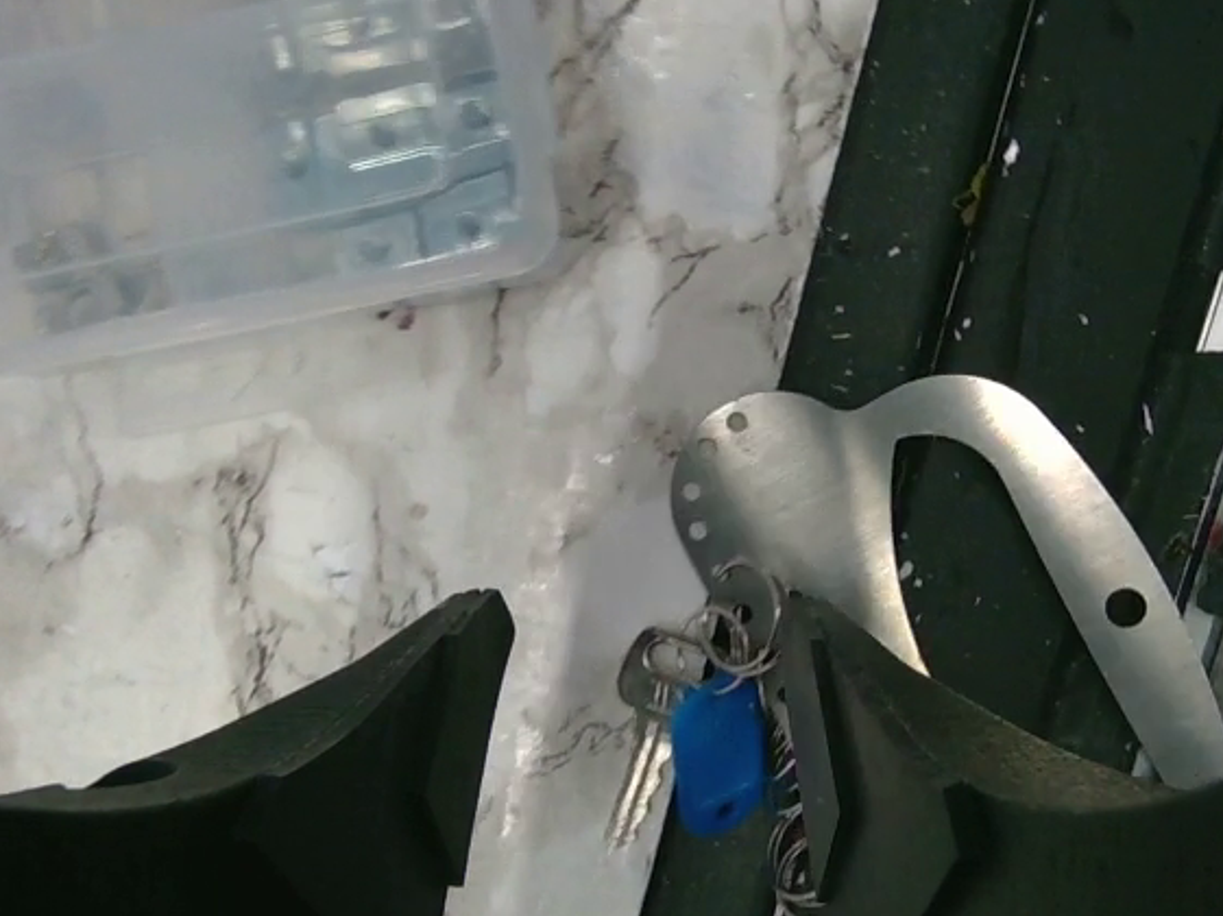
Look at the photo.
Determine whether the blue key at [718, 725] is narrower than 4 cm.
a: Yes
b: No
a
